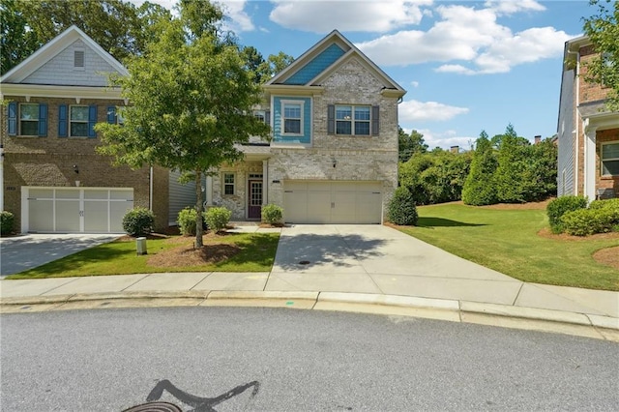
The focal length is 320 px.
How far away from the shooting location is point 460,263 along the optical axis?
27.9ft

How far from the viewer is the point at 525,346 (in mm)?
4238

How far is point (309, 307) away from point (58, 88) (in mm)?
16558

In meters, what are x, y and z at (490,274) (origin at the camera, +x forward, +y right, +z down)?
(7.51, 4.20, 1.58)

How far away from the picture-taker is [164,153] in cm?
902

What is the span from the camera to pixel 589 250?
9250 millimetres

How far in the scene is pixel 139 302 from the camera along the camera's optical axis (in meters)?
6.25

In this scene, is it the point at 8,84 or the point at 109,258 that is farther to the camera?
the point at 8,84

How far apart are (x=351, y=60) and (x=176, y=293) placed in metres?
14.7

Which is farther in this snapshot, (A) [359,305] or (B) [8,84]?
(B) [8,84]

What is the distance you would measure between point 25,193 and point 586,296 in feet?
68.5

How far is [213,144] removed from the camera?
9539mm

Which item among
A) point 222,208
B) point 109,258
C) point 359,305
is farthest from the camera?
point 222,208

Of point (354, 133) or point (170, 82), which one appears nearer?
point (170, 82)

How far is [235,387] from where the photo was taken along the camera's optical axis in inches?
131

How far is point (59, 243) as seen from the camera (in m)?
12.9

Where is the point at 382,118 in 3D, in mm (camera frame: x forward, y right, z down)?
(17000, 3825, -4585)

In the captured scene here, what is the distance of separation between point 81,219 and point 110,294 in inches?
450

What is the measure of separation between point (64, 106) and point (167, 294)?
45.9 feet

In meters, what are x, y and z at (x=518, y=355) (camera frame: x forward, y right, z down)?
(4.00, 2.58, 1.84)

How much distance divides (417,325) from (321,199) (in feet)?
40.8

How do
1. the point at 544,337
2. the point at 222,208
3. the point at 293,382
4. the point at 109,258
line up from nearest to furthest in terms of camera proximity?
the point at 293,382
the point at 544,337
the point at 109,258
the point at 222,208

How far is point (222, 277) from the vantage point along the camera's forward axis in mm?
7699
